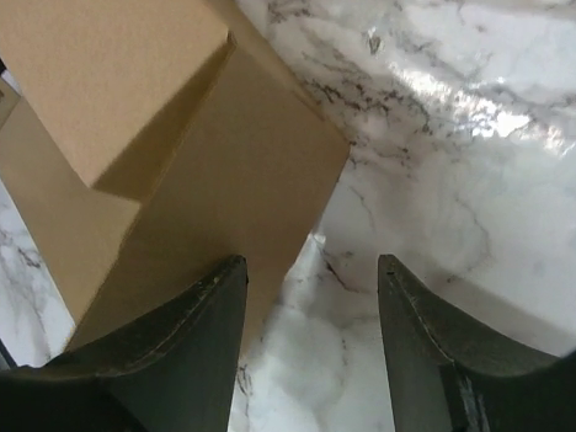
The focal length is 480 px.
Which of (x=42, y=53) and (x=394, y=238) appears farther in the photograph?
(x=394, y=238)

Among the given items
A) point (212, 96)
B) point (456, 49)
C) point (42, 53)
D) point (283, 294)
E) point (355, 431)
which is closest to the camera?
point (212, 96)

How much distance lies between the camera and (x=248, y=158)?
0.452ft

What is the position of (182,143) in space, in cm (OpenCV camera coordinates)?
(-2.5, -1.7, 11.7)

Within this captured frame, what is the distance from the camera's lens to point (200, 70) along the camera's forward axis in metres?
0.111

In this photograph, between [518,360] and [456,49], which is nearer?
[518,360]

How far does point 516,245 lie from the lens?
14.8cm

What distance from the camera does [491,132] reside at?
153 mm

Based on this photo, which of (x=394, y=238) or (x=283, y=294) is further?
(x=283, y=294)

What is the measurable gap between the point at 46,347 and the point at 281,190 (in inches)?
9.25

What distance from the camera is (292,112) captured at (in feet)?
0.467

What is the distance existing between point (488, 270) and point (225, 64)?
0.342ft

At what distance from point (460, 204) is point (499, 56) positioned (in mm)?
51

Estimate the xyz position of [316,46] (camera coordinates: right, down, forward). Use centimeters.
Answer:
(1.2, -6.9, 19.5)

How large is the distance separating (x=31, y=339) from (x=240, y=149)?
0.267 meters

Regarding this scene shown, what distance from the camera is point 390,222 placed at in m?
0.175

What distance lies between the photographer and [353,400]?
0.183m

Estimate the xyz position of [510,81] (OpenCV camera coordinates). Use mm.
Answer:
(72, -43, 149)

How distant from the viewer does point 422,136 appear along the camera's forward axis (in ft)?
0.550

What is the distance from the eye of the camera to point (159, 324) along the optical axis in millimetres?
95

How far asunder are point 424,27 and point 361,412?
0.144 metres

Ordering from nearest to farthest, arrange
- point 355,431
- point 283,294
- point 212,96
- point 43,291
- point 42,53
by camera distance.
1. point 212,96
2. point 42,53
3. point 355,431
4. point 283,294
5. point 43,291

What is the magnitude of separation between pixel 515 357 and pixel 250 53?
0.290 feet
